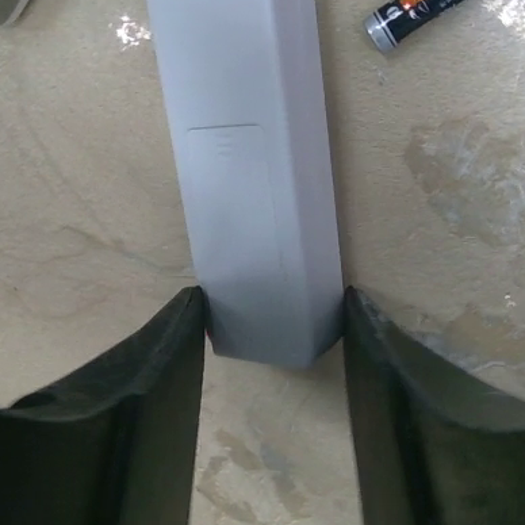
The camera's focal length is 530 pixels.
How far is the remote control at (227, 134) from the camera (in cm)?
12.6
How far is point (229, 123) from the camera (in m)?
0.119
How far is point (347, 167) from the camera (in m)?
0.142
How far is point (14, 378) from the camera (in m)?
0.195
